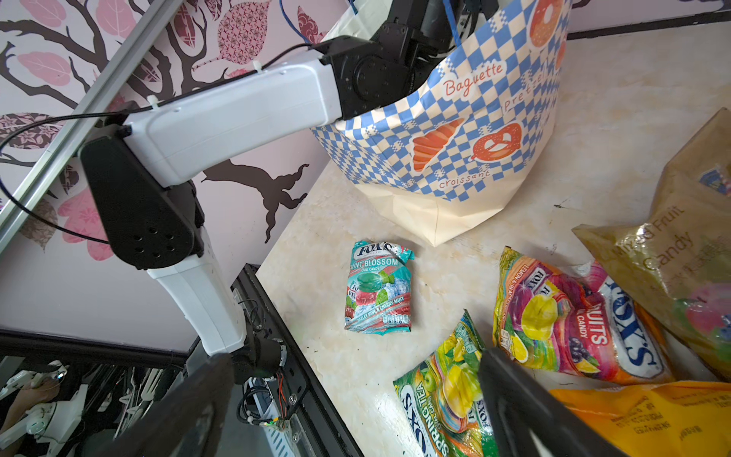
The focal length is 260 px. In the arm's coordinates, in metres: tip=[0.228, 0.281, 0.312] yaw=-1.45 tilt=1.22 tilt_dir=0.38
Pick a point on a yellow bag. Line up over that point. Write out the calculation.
Yellow bag: at (656, 419)
Where the gripper would land: (504, 407)
Gap right in the image: about 0.109 m
Gap up in the image: about -0.014 m
Image right, in the arm's axes = (cos(yaw), sin(yaw)) = (cos(-1.45), sin(-1.45)) = (0.121, -0.993)
Image up, in the arm's axes = (-sin(yaw), cos(yaw)) = (0.993, 0.121)
Move = gap right * image right + gap up * image up = 0.109 * (0.121, -0.993) + (-0.014) * (0.993, 0.121) = (-0.001, -0.110) m
Target = tip + move = (0.228, 0.281) + (-0.001, -0.110) = (0.227, 0.171) m
Length of the move = sqrt((-0.001)^2 + (-0.110)^2) = 0.110 m
Lined up before moving (within 0.02 m)? 0.110 >= 0.02, so no
